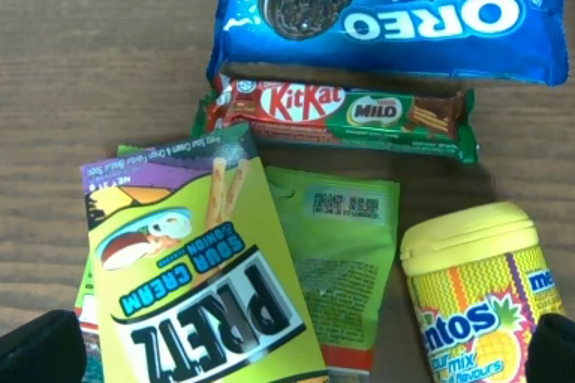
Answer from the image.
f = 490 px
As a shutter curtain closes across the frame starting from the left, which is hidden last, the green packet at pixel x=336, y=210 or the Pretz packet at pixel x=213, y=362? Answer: The green packet.
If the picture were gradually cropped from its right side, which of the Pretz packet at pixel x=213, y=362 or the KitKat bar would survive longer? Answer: The Pretz packet.
